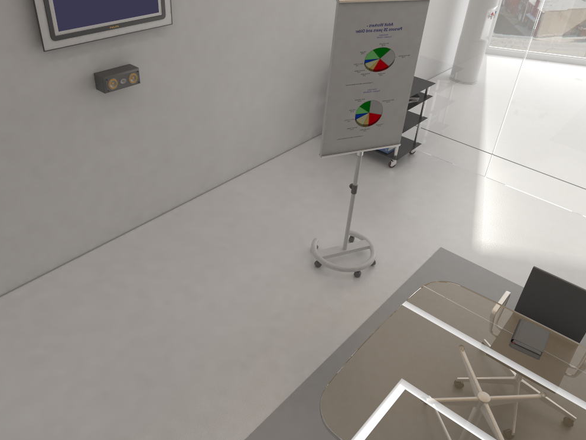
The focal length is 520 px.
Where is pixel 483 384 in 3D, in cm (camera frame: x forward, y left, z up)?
(258, -94, -81)

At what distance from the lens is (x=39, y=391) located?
10.5ft

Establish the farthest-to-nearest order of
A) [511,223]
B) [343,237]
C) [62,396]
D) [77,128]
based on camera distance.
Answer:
[511,223] > [343,237] > [77,128] > [62,396]

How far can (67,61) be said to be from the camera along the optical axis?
346 centimetres

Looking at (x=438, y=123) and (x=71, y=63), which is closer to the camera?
(x=71, y=63)

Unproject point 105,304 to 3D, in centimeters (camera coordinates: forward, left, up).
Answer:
(382, 137, -62)

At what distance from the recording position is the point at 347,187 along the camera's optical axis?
5.37 m

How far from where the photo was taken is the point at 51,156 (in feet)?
12.0

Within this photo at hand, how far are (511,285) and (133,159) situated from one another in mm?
3249

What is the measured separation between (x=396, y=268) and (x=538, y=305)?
1296 millimetres

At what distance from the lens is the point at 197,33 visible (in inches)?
166

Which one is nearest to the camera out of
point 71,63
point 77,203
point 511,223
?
point 71,63

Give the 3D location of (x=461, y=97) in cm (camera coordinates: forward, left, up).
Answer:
(555, -179, 129)

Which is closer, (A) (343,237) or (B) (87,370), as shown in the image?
(B) (87,370)

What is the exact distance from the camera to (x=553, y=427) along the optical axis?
241cm

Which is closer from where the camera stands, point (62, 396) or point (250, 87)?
point (62, 396)

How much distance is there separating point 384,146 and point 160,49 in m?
1.85

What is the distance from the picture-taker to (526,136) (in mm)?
5277

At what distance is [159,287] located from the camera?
401 cm

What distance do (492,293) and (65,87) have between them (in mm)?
3527

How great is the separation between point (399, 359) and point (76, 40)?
2.79 metres

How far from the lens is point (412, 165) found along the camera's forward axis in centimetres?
584

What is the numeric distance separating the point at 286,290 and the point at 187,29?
2181 mm
